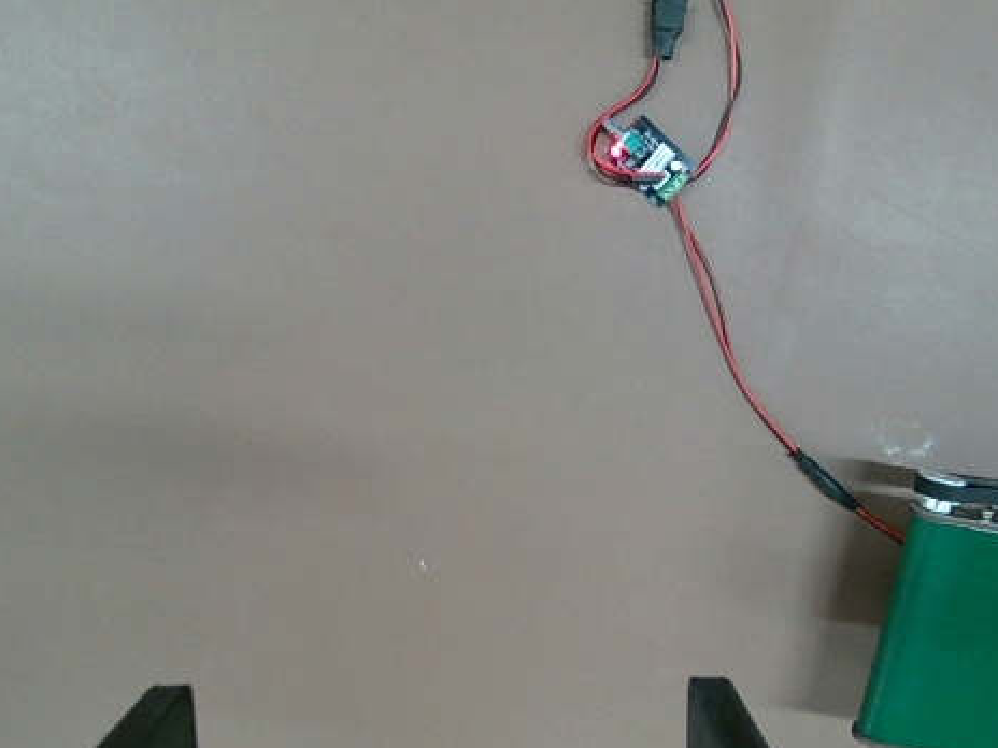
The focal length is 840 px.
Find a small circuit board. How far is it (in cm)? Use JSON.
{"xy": [644, 149], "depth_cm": 52.2}
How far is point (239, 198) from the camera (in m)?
0.534
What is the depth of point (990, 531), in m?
0.508
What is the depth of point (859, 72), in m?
0.526
